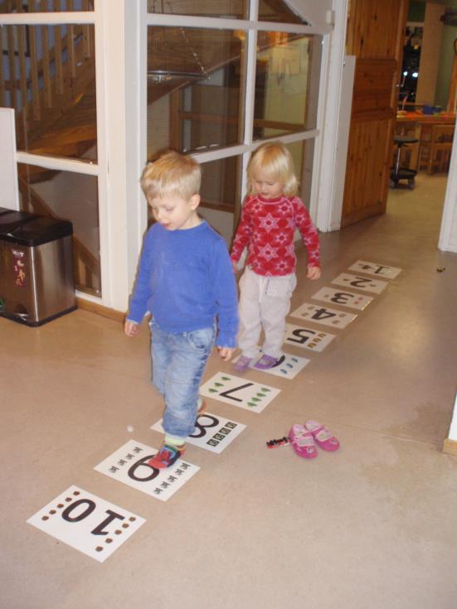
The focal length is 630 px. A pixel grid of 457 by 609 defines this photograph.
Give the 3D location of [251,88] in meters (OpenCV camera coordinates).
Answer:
(0.15, -1.39, 4.02)

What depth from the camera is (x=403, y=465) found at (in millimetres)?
2398

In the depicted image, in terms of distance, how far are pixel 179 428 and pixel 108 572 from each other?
597mm

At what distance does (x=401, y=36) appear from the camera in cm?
565

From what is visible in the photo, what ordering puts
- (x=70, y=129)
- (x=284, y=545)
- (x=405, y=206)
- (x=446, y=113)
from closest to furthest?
1. (x=284, y=545)
2. (x=70, y=129)
3. (x=405, y=206)
4. (x=446, y=113)

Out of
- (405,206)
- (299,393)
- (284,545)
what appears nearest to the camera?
(284,545)

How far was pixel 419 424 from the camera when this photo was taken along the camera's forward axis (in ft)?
8.74

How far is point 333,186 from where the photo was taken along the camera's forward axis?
5281 mm

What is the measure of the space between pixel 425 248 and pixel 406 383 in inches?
95.0

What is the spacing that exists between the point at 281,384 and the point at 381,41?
3770mm

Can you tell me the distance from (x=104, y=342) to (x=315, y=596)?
186cm

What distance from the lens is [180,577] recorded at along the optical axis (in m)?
1.86

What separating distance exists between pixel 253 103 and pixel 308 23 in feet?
3.04

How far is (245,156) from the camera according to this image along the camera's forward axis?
13.6ft

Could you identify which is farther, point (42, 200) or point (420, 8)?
point (420, 8)

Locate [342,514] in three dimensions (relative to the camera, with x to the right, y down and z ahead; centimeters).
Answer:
(39, 71, 213)

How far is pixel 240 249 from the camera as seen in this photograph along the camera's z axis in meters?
3.02

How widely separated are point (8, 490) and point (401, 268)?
131 inches

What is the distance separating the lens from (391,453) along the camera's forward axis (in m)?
2.47

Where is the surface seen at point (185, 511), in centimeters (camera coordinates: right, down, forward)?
(-15, 70, 211)

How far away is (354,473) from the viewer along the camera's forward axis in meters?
2.34

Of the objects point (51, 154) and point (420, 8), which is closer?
point (51, 154)
